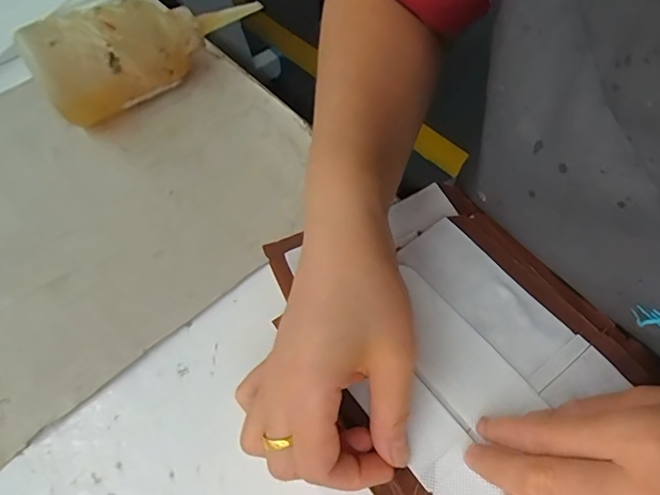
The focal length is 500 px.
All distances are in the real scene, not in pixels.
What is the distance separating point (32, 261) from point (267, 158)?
160 mm

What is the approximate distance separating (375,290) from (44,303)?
0.23m

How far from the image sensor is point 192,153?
1.247 feet

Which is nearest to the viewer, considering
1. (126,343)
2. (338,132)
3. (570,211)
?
(570,211)

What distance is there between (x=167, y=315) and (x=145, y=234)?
0.212 feet

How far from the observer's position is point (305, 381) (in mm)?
197

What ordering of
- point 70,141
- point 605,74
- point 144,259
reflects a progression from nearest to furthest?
1. point 605,74
2. point 144,259
3. point 70,141

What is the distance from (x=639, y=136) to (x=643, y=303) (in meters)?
0.07

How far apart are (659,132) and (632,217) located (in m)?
0.04

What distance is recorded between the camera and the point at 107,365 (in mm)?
293

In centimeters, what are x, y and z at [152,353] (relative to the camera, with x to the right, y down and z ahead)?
(-9.6, 6.1, 29.3)

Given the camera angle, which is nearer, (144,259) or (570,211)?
(570,211)

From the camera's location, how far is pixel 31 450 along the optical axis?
0.28 m

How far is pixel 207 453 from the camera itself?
256 mm

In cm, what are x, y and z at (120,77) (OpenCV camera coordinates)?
(-14.0, -11.6, 38.5)

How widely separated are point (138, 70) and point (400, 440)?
1.034ft

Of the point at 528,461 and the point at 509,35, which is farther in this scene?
the point at 509,35

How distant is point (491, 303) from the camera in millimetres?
254

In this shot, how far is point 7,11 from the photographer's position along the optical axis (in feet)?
1.57

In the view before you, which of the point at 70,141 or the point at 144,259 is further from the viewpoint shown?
the point at 70,141

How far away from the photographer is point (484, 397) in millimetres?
229

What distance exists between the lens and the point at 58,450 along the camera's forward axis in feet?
0.89

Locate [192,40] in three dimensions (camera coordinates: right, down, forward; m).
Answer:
(-0.098, -0.152, 0.408)
